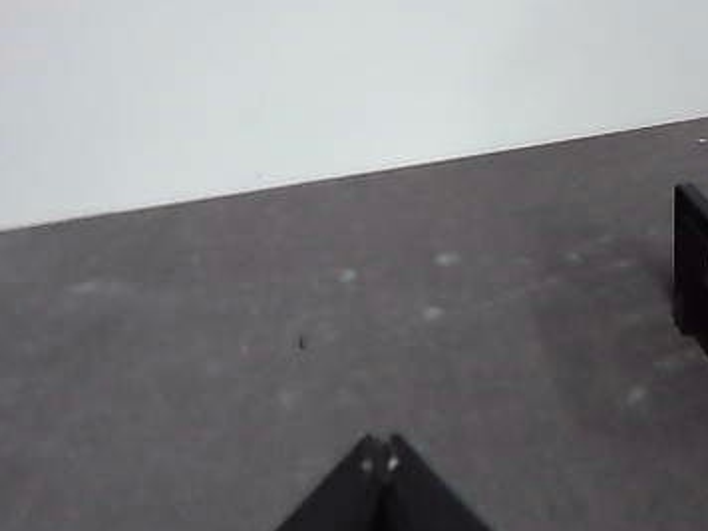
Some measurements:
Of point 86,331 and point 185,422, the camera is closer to point 185,422.
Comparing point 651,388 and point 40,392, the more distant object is point 40,392.
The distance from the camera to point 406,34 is 70.7 cm.
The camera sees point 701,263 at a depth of 43.0 cm.
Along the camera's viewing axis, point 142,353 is 52.5 cm out.
